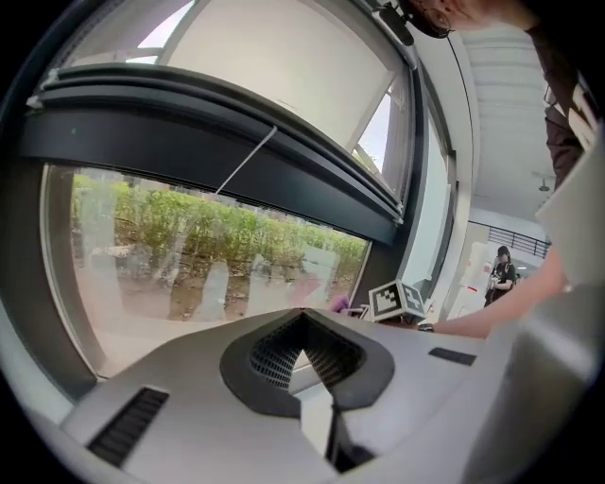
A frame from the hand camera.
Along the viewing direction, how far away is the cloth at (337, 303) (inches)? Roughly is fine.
13 in
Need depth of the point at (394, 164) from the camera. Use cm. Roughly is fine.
40 cm
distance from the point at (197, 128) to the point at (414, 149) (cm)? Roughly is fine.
55 cm
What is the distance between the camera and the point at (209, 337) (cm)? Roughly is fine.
6 cm
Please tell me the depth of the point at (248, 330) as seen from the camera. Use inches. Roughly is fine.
3 in
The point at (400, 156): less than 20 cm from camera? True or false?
False
